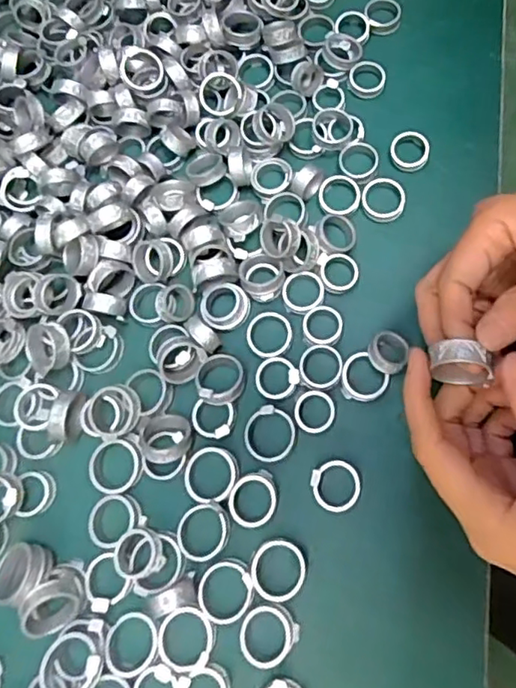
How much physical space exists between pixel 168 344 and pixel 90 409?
0.055 metres

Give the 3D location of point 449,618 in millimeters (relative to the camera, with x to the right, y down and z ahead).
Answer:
(98, 131, 323)

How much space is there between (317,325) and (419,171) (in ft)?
0.387

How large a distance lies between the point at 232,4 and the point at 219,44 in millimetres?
39

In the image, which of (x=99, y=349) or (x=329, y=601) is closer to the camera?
(x=329, y=601)

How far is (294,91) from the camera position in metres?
0.376

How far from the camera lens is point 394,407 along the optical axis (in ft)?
1.112

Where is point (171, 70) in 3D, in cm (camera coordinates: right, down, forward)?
(-5.8, -18.3, 37.8)

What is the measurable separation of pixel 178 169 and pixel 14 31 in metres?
0.172

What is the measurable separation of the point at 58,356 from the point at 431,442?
0.701ft

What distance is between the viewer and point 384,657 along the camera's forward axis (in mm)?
326

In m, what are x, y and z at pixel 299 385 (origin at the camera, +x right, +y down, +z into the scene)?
(0.024, 0.020, 0.342)

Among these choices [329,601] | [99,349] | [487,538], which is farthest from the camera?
[99,349]

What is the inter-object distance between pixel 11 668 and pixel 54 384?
0.136 m

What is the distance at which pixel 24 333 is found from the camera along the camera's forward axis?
1.213 feet

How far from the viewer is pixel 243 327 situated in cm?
35.9

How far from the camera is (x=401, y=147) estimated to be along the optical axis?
36.1 cm

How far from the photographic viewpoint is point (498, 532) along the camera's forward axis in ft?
0.772

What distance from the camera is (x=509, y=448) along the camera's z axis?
285 mm

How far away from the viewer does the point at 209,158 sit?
0.380 m

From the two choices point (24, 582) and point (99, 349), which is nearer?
point (24, 582)

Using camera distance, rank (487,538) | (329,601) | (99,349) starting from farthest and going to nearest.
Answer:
(99,349) > (329,601) > (487,538)

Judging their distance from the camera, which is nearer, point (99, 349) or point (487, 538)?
point (487, 538)
